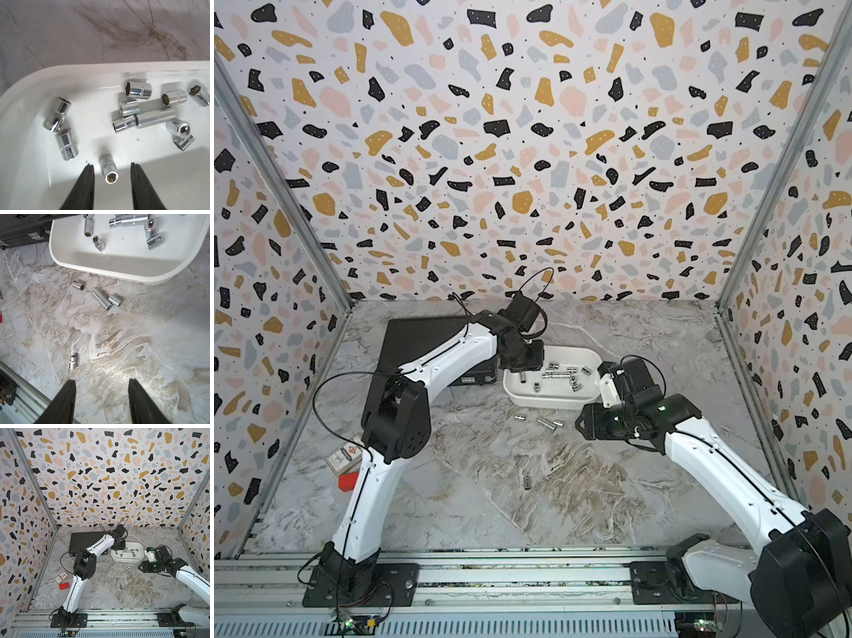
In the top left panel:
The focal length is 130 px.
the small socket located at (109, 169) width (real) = 16 mm
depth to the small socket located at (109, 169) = 133 mm
